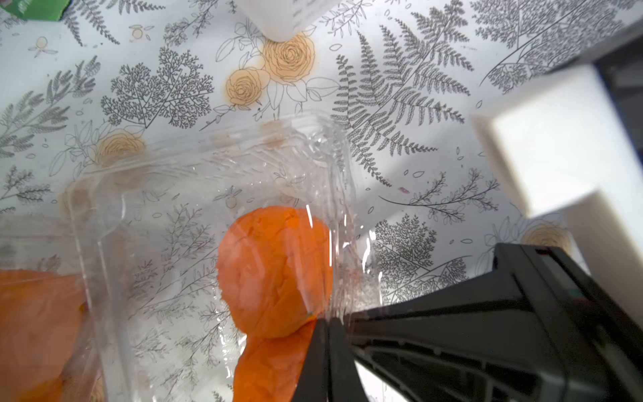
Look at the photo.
So how far away from us is the spot at pixel (240, 61) in this picture, in metres? -> 0.170 metres
So how far away from us is the spot at pixel (396, 84) in this picture, in metres? -> 0.170 metres
So how far away from us is the spot at pixel (201, 17) in this picture, in metres? -> 0.171 metres
So how far away from us is the spot at pixel (178, 369) in this picture, in metres? -> 0.168 metres
So how far away from us is the spot at pixel (486, 256) in this picture, in metres? -> 0.169 metres
So how far away from us is the spot at pixel (74, 356) in this picture, in metres? -> 0.168 metres
